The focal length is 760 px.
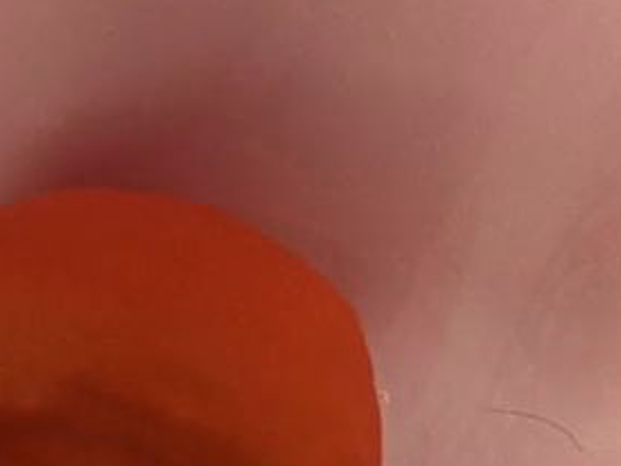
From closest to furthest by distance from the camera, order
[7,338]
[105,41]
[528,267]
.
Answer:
[7,338], [105,41], [528,267]

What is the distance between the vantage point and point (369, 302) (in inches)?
5.41

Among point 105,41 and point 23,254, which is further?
point 105,41

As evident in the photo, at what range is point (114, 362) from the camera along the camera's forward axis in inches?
3.24

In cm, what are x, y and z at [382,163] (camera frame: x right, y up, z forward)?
(1.2, 1.2, 12.9)

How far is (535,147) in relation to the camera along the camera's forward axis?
132 mm

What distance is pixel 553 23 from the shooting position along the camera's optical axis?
12.5cm

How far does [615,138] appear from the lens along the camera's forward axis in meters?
0.133

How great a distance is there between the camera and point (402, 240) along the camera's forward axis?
5.29 inches

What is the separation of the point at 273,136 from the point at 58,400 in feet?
0.201

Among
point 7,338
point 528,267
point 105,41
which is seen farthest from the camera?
point 528,267

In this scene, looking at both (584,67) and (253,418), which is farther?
(584,67)

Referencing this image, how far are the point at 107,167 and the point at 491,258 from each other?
0.070 meters

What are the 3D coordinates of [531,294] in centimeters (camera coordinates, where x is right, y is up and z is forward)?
(4.2, -1.2, 14.1)

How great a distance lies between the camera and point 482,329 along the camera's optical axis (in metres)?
0.142

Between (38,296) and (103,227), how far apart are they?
0.042 feet

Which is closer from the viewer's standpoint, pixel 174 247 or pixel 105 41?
pixel 174 247

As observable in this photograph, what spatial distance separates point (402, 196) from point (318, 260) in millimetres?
18

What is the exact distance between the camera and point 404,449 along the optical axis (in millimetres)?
150

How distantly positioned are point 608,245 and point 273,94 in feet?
0.229

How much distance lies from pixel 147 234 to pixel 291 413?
28 millimetres

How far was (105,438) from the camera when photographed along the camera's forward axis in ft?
0.265

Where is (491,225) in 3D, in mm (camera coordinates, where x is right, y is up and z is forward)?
(32, 1, 135)
